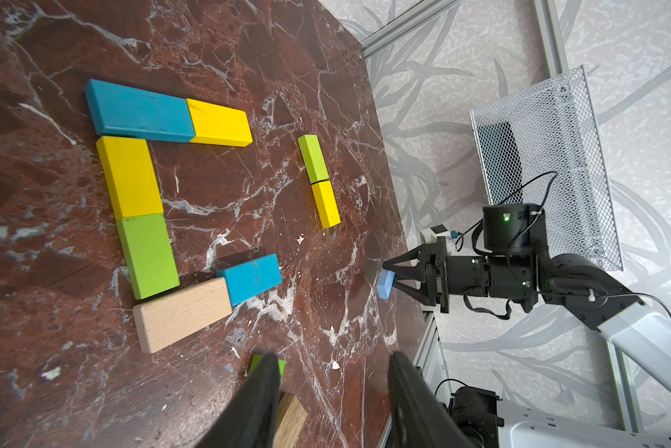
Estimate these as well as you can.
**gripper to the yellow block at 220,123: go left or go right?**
left

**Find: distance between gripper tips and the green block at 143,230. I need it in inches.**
6.0

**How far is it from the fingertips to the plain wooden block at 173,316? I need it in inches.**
5.2

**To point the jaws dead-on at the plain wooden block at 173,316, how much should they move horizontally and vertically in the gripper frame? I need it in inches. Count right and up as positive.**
[-4.3, -1.7]

